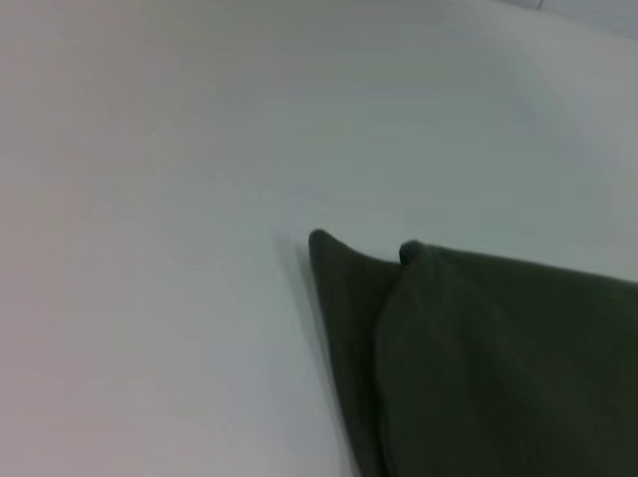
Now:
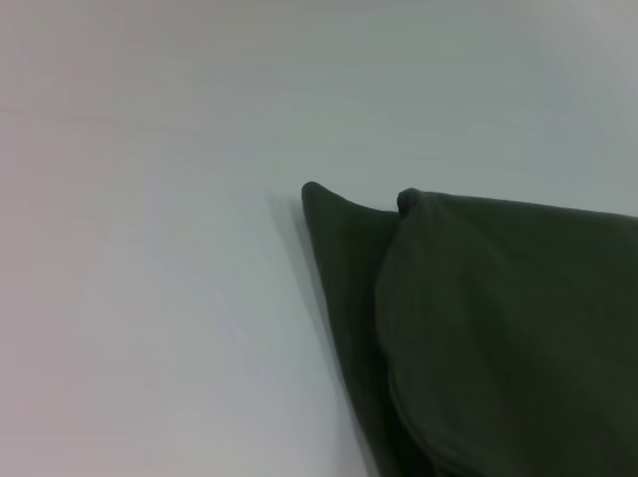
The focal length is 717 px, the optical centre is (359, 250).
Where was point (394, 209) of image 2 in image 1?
[396, 259]
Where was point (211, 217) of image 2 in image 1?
[223, 257]
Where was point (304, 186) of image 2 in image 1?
[312, 233]
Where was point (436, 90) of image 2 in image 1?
[439, 149]
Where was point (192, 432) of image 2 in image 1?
[198, 461]
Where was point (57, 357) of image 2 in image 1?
[72, 381]
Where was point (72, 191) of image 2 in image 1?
[92, 225]
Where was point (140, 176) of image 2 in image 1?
[157, 214]
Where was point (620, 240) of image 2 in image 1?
[611, 302]
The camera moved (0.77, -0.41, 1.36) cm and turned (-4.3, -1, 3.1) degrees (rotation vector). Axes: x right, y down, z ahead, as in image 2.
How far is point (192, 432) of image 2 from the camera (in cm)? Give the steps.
In image 1: (198, 461)
Lens distortion: small
With the camera's turn undone = (198, 461) rotated by (4.3, 1, -3.1) degrees = (224, 411)
Shift in x = 224 - 192 = 32 px
Pixels from centre = 224 - 359 = -135 px
Depth = (focal length * move right - pixels from centre * move ahead) / shift = (717 * 0.77 - (-135) * 1.36) / 32 = (552.09 - (-183.6)) / 32 = 735.69 / 32 = 23.0 cm
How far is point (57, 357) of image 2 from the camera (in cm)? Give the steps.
In image 1: (72, 381)
Lens distortion: small
With the camera's turn undone = (72, 381) rotated by (4.3, 1, -3.1) degrees = (96, 340)
Shift in x = 96 - 57 = 39 px
Pixels from centre = 96 - 359 = -263 px
Depth = (focal length * move right - pixels from centre * move ahead) / shift = (717 * 0.77 - (-263) * 1.36) / 39 = (552.09 - (-357.68)) / 39 = 909.77 / 39 = 23.3 cm
